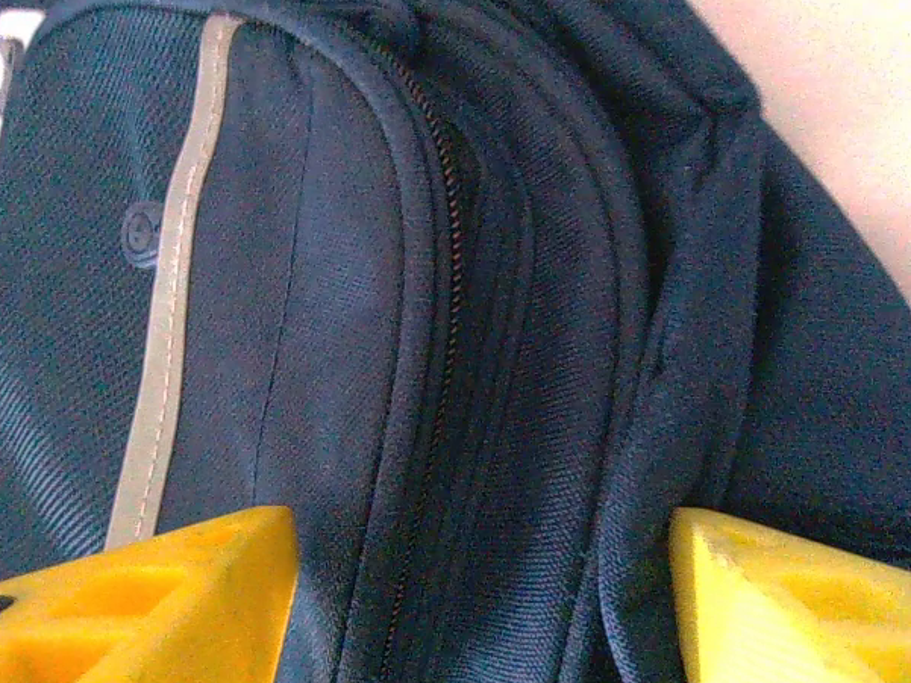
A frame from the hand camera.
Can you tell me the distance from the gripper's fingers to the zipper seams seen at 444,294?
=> The zipper seams seen at 444,294 is 3.9 centimeters away.
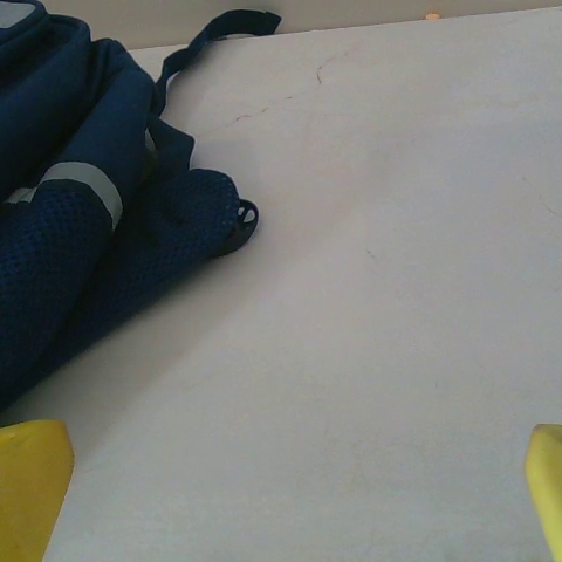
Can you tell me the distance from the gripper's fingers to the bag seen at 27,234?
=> The bag seen at 27,234 is 12.5 centimeters away.
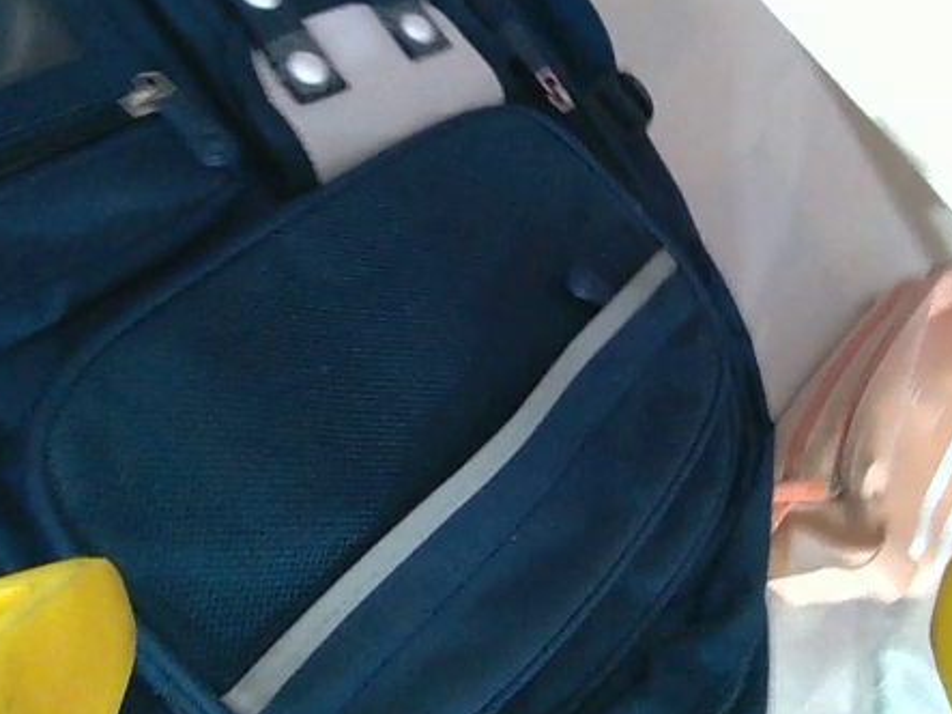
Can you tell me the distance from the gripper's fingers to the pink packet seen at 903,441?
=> The pink packet seen at 903,441 is 37.0 centimeters away.
